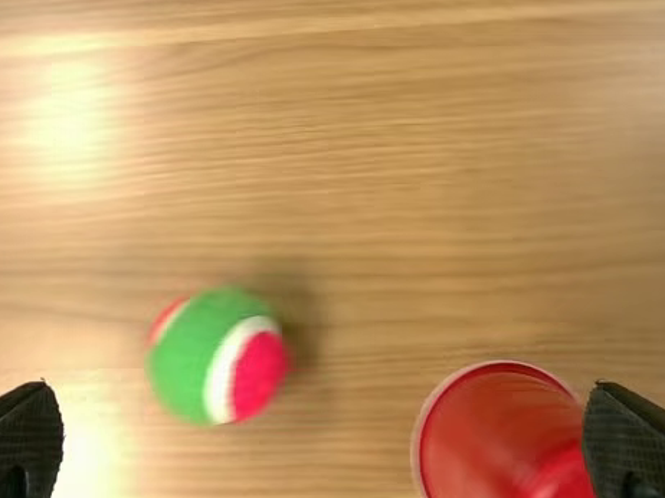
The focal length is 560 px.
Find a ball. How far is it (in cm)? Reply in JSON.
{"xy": [218, 364], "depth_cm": 24.5}
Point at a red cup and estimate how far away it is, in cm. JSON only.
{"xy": [503, 480], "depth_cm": 20.1}
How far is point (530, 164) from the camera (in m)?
0.319
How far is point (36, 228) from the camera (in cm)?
32.3
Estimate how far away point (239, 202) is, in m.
0.322
